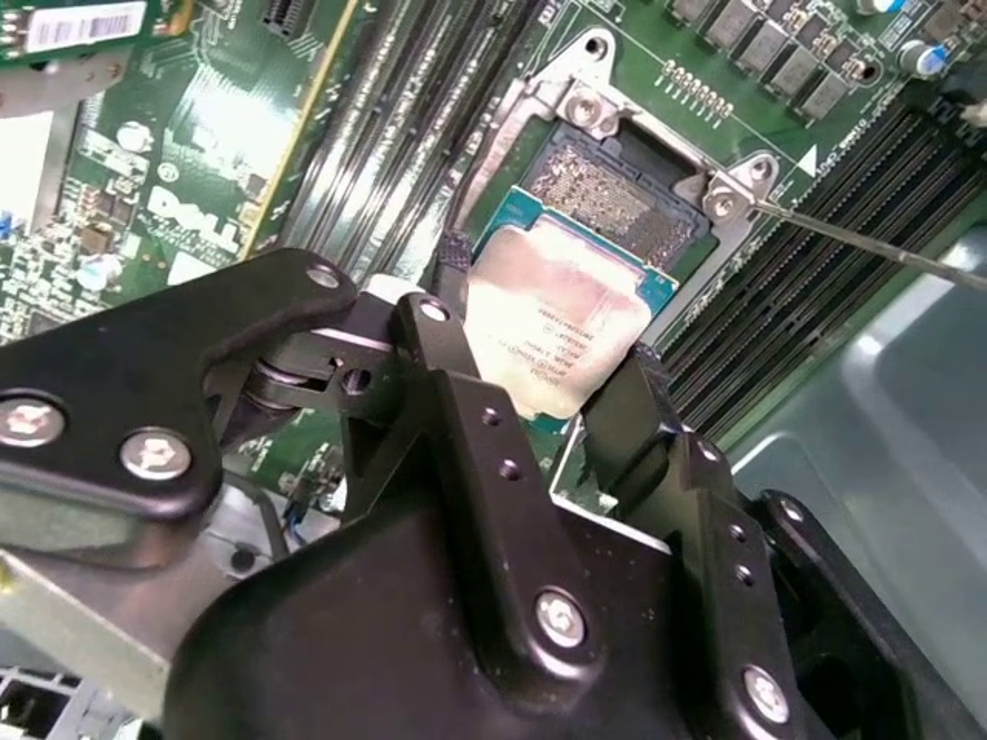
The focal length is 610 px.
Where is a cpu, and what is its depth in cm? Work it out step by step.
Pixel: (560, 326)
Endpoints: (469, 270), (620, 360)
Apparent size = √((620 - 469)² + (360 - 270)²) = 176 px
True size ≈ 4.2 cm
Depth = focal length · true size / apparent size = 610 · 4.2 / 176 = 14.6 cm
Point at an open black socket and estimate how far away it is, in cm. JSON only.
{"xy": [614, 193], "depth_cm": 16.7}
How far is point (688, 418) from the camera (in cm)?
21.0
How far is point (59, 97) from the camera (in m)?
0.12
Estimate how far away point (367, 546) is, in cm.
6.6
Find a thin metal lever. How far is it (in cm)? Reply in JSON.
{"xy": [867, 245], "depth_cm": 12.8}
